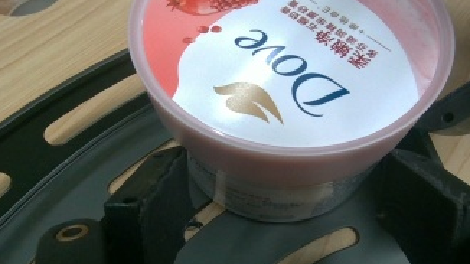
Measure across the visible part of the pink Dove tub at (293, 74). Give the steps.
Actual size ≈ 7.3 cm
Edges: (153, 103), (430, 103)
Size in pixels = 430 - 153 = 277 px
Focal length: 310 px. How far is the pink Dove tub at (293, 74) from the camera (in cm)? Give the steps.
Distance from the camera = focal length × actual size / size in pixels = 310 × 7.3 / 277 = 8.2 cm
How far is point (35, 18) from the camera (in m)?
0.211
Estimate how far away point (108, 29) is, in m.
0.204
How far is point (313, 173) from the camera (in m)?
0.084
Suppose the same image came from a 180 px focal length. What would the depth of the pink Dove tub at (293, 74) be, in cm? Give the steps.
Distance from the camera = focal length × actual size / size in pixels = 180 × 7.3 / 277 = 4.7 cm
